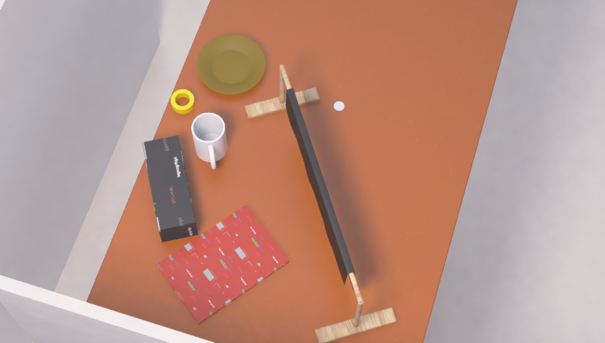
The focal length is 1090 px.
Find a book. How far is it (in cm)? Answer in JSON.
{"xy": [222, 264], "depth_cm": 218.9}
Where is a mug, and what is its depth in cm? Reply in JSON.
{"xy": [210, 138], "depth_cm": 230.7}
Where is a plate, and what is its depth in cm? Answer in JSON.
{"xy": [231, 63], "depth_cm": 238.0}
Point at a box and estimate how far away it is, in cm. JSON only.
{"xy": [170, 189], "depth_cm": 218.6}
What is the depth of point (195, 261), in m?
2.19
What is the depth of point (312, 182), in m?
2.14
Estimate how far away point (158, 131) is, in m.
2.32
